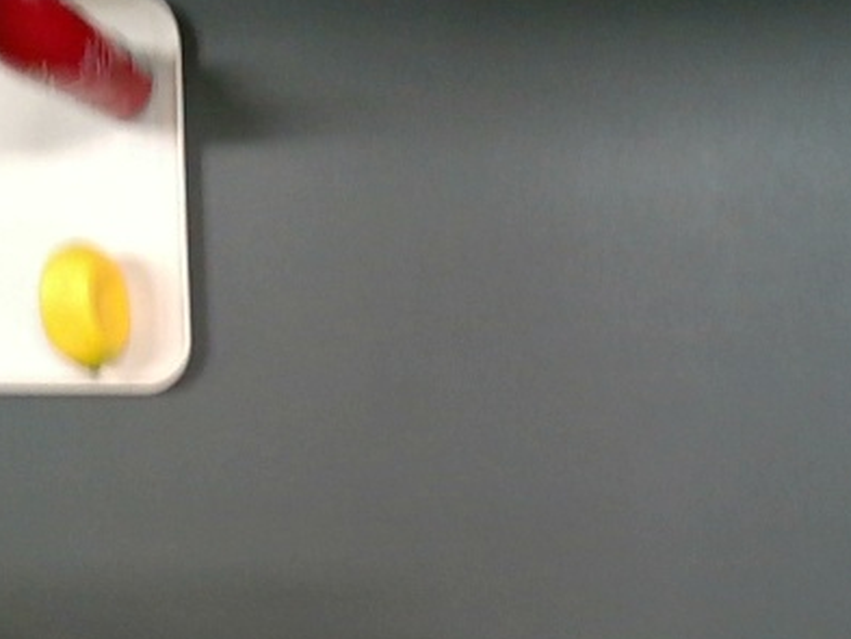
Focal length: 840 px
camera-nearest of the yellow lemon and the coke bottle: the coke bottle
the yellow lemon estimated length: 78mm
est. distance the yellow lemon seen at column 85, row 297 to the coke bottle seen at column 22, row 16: 164mm
